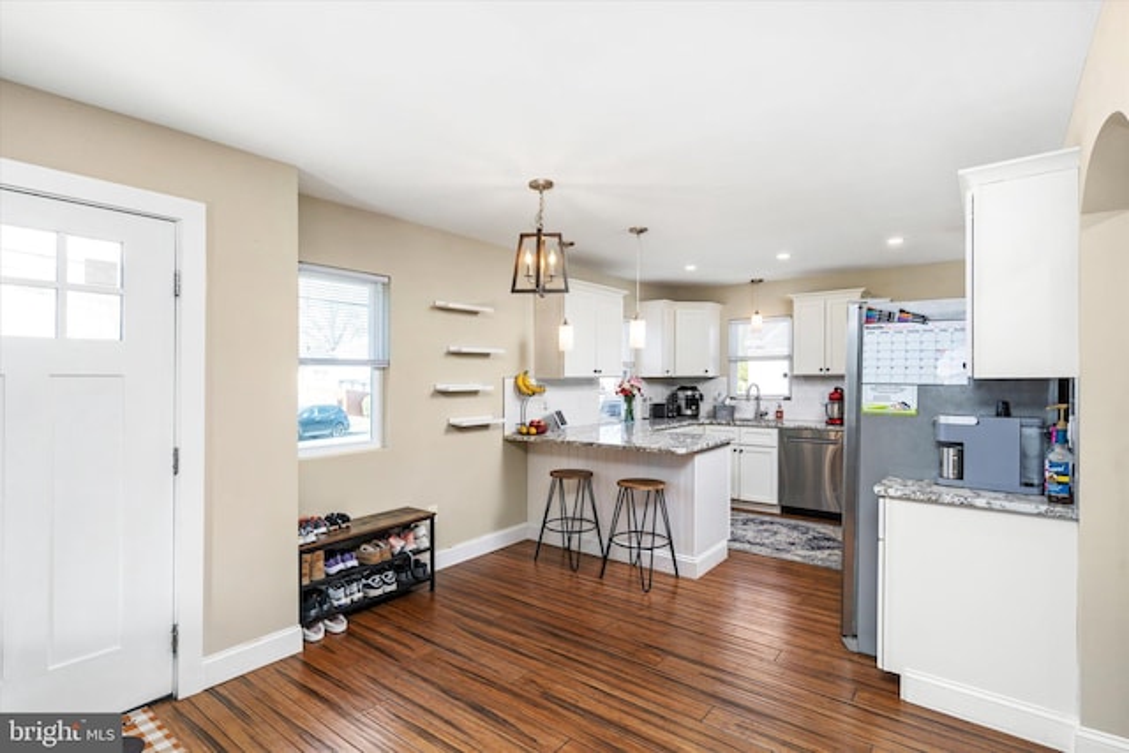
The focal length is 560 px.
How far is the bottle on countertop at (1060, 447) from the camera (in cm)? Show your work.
Edge pixels: (1060, 404), (1058, 503)
Actual size ≈ 39.0 cm
Size in the image = sqrt((1060 - 1058)^2 + (503 - 404)^2) = 99 px
Distance from the camera = focal length * actual size / size in the image = 560 * 39.0 / 99 = 220.6 cm
